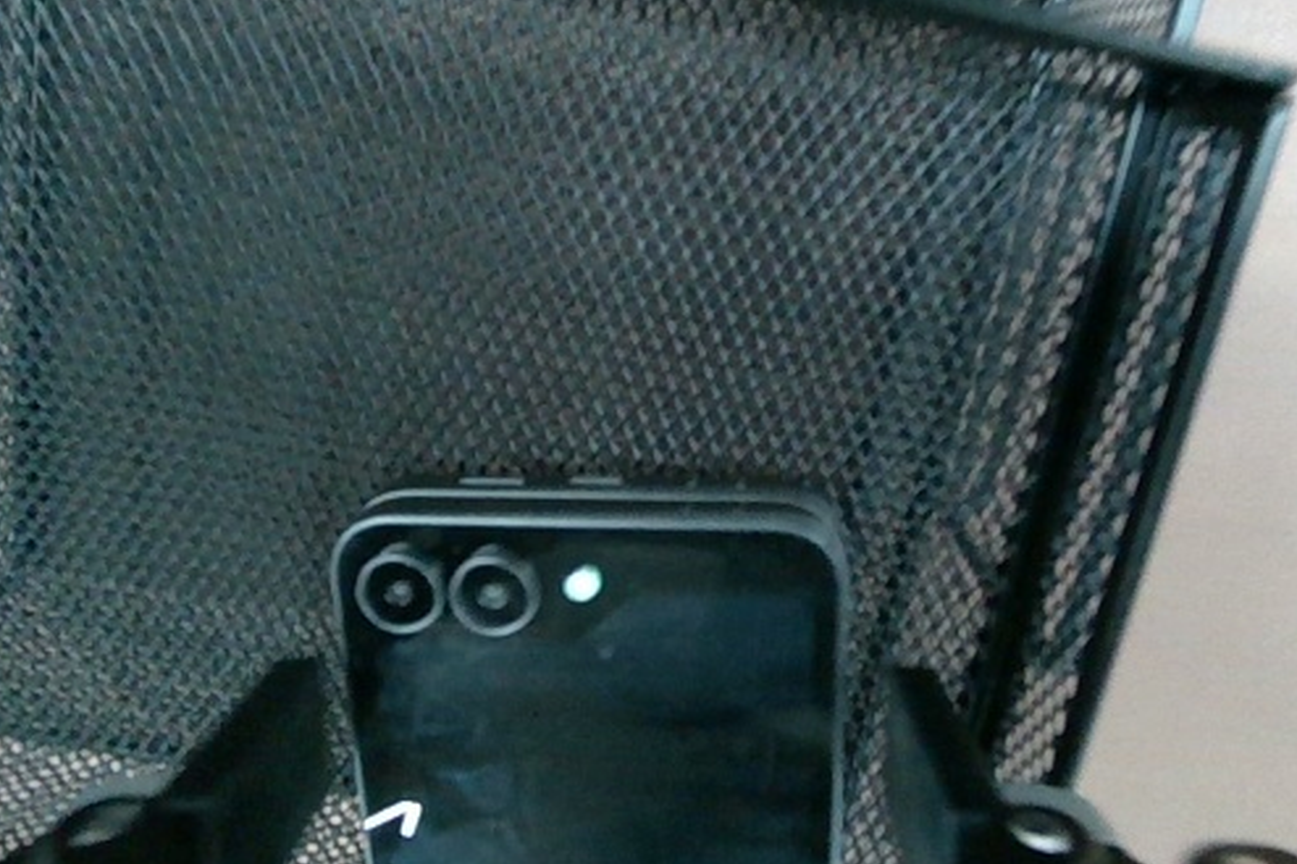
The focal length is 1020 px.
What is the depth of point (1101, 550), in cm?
14.7
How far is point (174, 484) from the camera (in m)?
0.287
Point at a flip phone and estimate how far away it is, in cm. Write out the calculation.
Position in the image: (597, 731)
Opposite edges: (355, 716), (844, 716)
Span in pixels = 844 - 355 = 489 px
Physical span ≈ 7.1 cm
Depth = focal length × physical span / span in pixels = 1020 × 7.1 / 489 = 14.8 cm
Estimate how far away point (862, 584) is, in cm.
28.1
